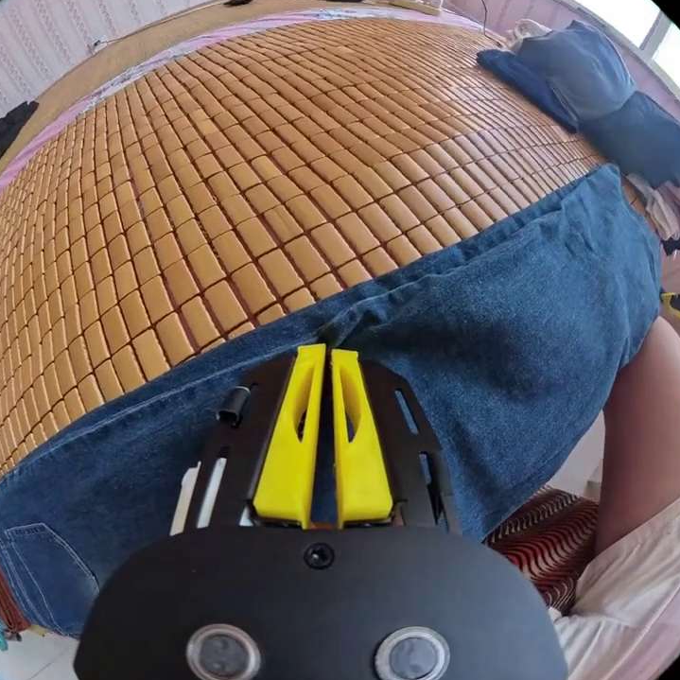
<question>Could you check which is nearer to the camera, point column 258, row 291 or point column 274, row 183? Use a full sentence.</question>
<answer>Of point column 258, row 291 and point column 274, row 183, the shallower in depth is point column 258, row 291.</answer>
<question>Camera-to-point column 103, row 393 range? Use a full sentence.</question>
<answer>Point column 103, row 393 has a depth from the camera of 17.7 cm.</answer>
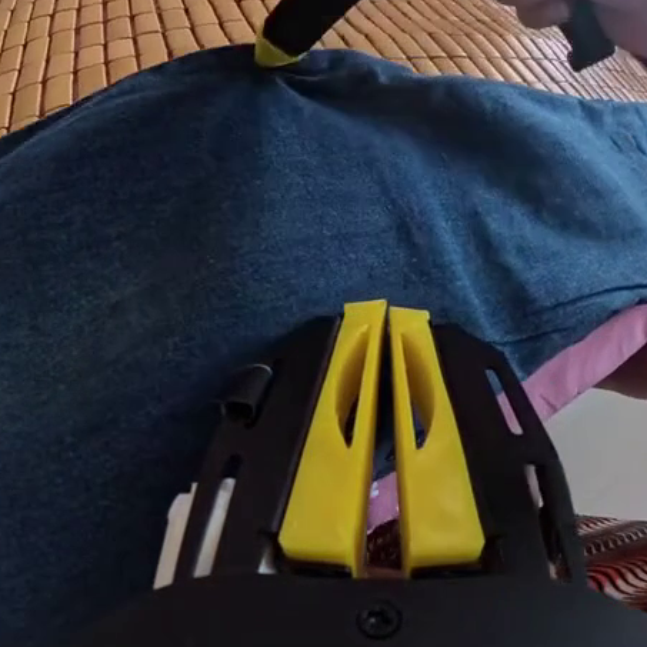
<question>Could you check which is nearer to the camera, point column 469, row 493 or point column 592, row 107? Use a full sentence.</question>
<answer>Of point column 469, row 493 and point column 592, row 107, the shallower in depth is point column 469, row 493.</answer>
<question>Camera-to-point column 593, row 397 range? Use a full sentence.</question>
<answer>Point column 593, row 397 has a depth from the camera of 86.2 cm.</answer>
